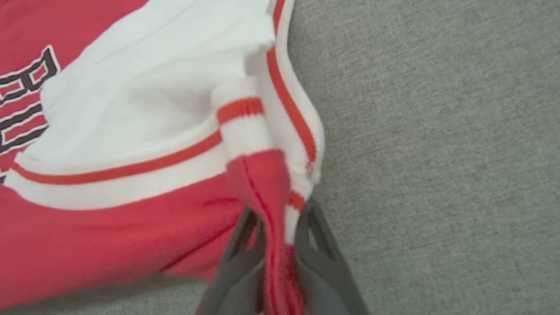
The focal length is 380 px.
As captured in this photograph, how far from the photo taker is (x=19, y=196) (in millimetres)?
160

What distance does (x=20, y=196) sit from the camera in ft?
0.526

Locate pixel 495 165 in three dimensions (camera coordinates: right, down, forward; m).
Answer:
(0.069, 0.003, 0.122)

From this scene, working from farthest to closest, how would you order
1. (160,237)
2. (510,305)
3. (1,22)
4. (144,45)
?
(1,22) > (144,45) > (160,237) > (510,305)

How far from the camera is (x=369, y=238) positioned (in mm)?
129

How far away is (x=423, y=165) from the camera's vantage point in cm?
13.0

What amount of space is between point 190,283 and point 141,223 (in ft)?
0.105

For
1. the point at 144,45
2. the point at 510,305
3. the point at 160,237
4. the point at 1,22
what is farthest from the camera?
the point at 1,22

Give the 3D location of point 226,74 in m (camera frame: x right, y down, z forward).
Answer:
(-0.018, -0.027, 0.122)

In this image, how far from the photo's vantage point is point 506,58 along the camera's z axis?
133 mm

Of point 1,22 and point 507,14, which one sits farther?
point 1,22

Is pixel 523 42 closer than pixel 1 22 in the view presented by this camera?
Yes

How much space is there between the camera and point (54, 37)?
216mm

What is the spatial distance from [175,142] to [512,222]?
11.3 centimetres

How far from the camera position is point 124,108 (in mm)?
143

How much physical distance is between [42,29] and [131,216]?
162mm

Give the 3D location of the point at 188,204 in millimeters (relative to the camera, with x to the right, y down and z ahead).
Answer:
(-32, 16, 130)

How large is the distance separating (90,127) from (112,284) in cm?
6.4

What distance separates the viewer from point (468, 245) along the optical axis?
118 millimetres

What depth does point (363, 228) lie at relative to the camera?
0.428 feet

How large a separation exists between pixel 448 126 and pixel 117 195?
0.397 feet

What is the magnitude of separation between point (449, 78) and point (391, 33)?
0.030 metres
